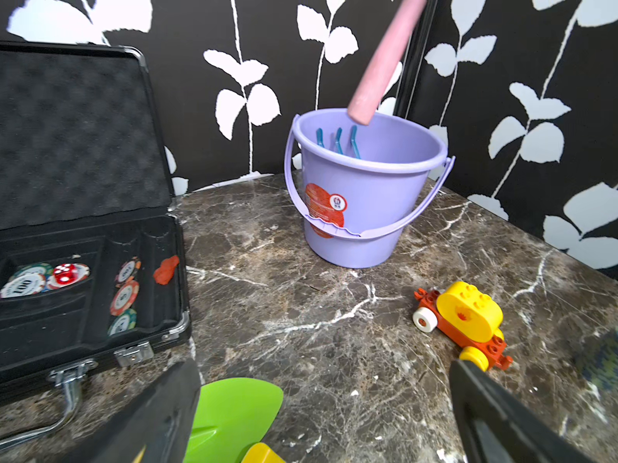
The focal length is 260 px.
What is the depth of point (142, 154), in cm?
37.6
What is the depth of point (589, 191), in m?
0.510
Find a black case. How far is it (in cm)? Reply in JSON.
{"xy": [67, 193], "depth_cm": 35.5}
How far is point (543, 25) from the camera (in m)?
0.503
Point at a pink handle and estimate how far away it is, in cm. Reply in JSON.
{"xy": [379, 73], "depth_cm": 23.3}
